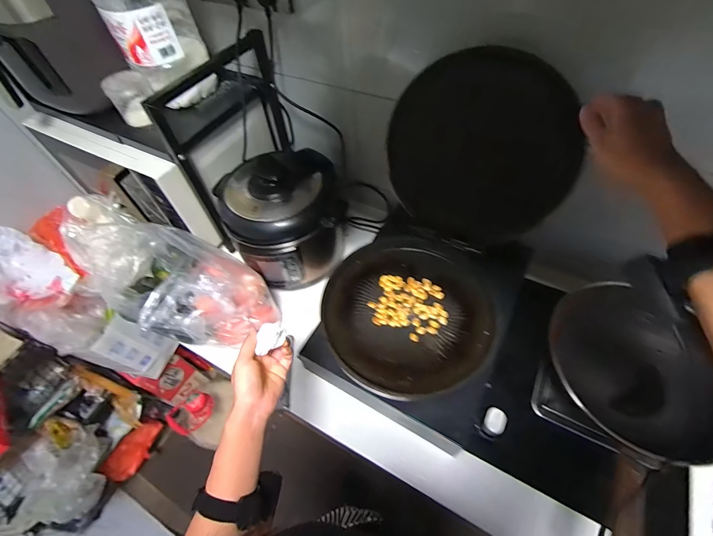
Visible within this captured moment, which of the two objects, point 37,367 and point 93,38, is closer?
point 93,38

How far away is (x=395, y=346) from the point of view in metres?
0.615

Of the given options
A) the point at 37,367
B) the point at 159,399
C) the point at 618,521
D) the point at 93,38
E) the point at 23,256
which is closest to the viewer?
the point at 618,521

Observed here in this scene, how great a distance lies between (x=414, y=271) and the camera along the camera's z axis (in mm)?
710

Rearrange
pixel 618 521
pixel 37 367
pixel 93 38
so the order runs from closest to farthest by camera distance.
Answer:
pixel 618 521 < pixel 93 38 < pixel 37 367

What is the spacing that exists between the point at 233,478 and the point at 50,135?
3.233ft

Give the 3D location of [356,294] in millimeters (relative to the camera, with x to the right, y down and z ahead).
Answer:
(1, 54, 676)

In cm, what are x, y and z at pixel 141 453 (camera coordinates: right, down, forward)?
(-77.4, 66.9, 119.4)

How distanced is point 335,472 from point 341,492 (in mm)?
53

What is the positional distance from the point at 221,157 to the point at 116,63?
0.293m

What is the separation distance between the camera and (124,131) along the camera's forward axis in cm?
79.6

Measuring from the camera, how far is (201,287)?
664 millimetres

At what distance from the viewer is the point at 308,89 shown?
0.837m

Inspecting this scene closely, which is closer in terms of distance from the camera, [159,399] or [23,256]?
[23,256]

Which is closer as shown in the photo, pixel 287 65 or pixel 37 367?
pixel 287 65

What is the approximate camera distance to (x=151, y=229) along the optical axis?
75.3 centimetres

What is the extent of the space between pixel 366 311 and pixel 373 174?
42.9 cm

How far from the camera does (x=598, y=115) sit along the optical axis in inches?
15.16

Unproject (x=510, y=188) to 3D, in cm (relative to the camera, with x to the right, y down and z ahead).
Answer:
(29.9, -15.5, 64.4)

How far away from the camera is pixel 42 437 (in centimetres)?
96.8

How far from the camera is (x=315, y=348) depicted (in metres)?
0.675

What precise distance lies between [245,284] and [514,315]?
0.599 metres

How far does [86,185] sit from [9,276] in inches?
14.07
